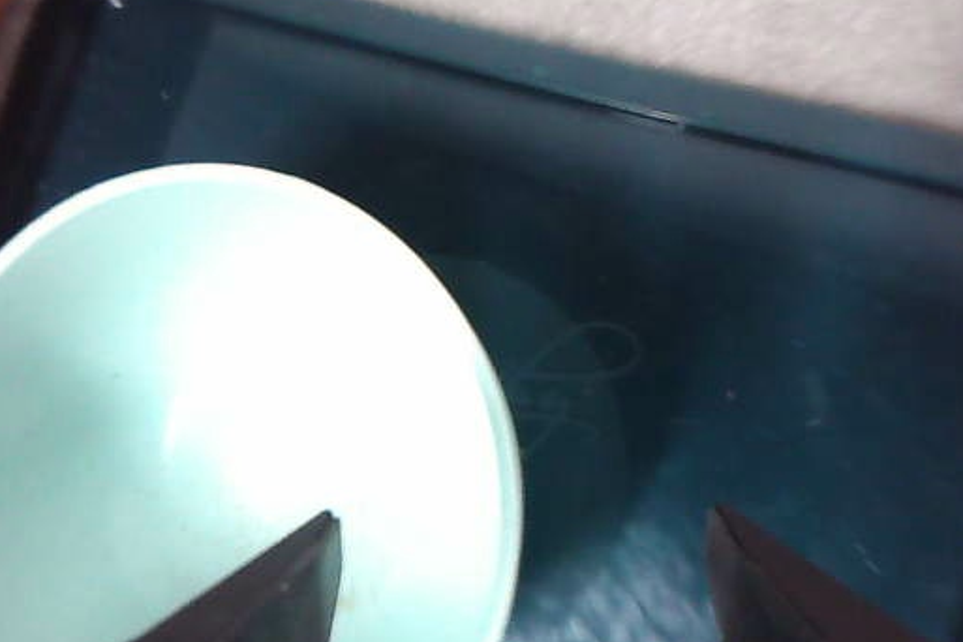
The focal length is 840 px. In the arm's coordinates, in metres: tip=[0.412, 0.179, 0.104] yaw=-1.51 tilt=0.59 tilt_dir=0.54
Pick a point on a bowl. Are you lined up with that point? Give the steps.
Bowl: at (201, 359)
Where the gripper would land: (607, 512)
Error right in the image ≈ -0.092 m
Error up in the image ≈ 0.034 m
Image right, in the arm's axes = (cos(yaw), sin(yaw)) = (cos(-1.51), sin(-1.51)) = (0.061, -0.998)
Image up, in the arm's axes = (-sin(yaw), cos(yaw)) = (0.998, 0.061)
Move = error right × image right + error up × image up = -0.092 × (0.061, -0.998) + 0.034 × (0.998, 0.061) = (0.028, 0.094) m
New position = tip + move = (0.412, 0.179) + (0.028, 0.094) = (0.440, 0.273) m
Distance to move = √(0.028² + 0.094²) = 0.098 m
Lined up (within 0.02 m)? 0.098 ≥ 0.02, so no
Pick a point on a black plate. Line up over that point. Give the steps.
Black plate: at (815, 318)
Where the gripper would land: (607, 512)
Error right in the image ≈ 0.045 m
Error up in the image ≈ 0.041 m
Image right, in the arm's axes = (cos(yaw), sin(yaw)) = (cos(-1.51), sin(-1.51)) = (0.061, -0.998)
Image up, in the arm's axes = (-sin(yaw), cos(yaw)) = (0.998, 0.061)
Move = error right × image right + error up × image up = 0.045 × (0.061, -0.998) + 0.041 × (0.998, 0.061) = (0.044, -0.042) m
New position = tip + move = (0.412, 0.179) + (0.044, -0.042) = (0.456, 0.137) m
Distance to move = √(0.044² + (-0.042)²) = 0.061 m
Lined up before moving (within 0.02 m)? 0.061 ≥ 0.02, so no
